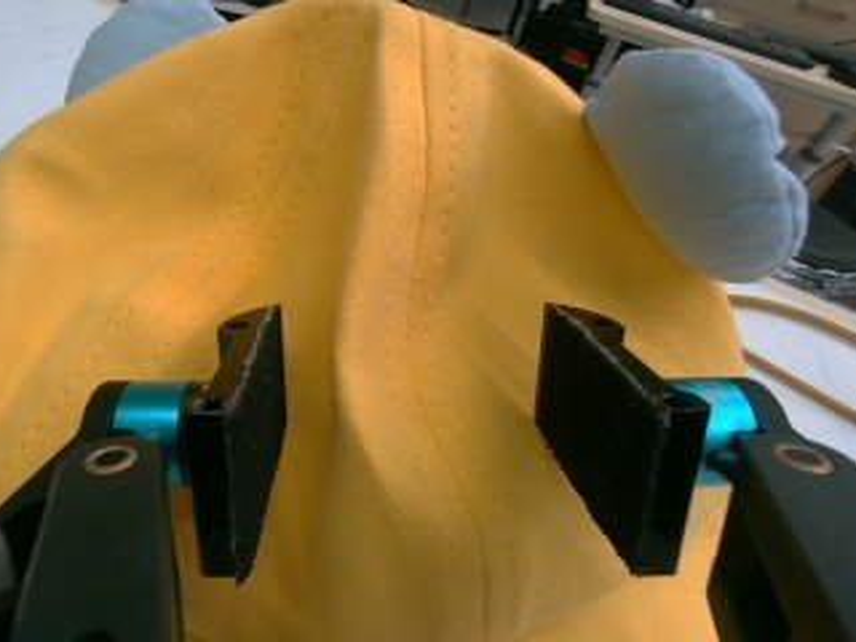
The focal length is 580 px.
Straight-line distance, the blue ear at pixel (680, 113) to the yellow cloth at pixel (316, 132): 58 mm.
The blue ear at pixel (680, 113) has a width of 24 mm.
Along the camera's viewing axis, the blue ear at pixel (680, 113) is 91 mm out.
From where the picture was taken, the yellow cloth is about 99 mm away.
Tip to tip, the blue ear at pixel (680, 113) measures about 42 mm.
